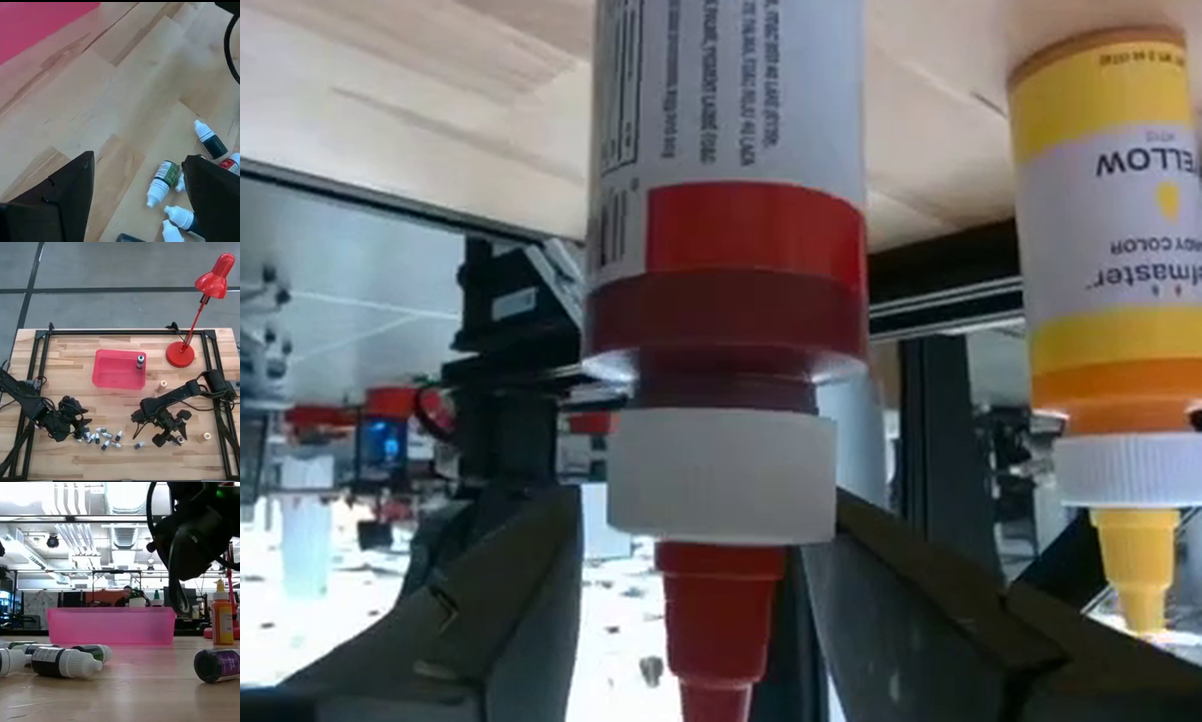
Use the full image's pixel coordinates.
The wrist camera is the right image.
Does the end effector need a leftward or rightward shift to align with the yellow bottle seen at x=1107, y=233? -> Right.
Would the hand remain short of the yellow bottle seen at x=1107, y=233 following a 8 cm forward move along its axis? -> Nope.
What's the distance to the red-capped tube seen at x=723, y=208 from the camera position? -> 9.0 cm.
how much up/down does the arm need to go, in the gripper's frame, to face the yellow bottle seen at x=1107, y=233 straight on -> Up: 3.3 cm.
Up or down relative to the camera picture to get the arm pointing at the red-capped tube seen at x=723, y=208? -> Up.
